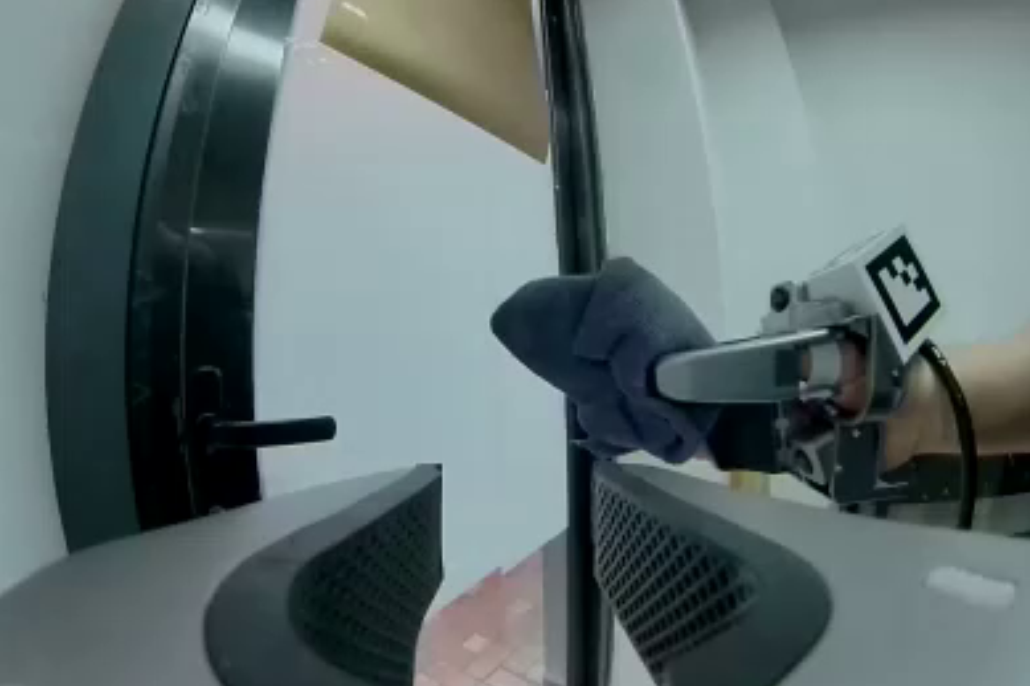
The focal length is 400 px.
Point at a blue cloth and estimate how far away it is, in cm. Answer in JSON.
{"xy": [591, 335], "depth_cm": 20.4}
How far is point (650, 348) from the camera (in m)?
0.20
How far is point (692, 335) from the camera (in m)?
0.21
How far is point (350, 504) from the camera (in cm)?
8.5
